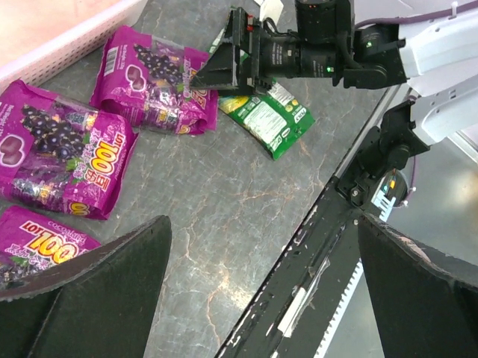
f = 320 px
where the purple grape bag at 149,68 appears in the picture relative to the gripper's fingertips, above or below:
Above
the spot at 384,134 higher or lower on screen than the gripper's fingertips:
Higher
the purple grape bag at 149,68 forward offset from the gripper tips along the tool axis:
33 cm
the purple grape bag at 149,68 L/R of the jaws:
Left
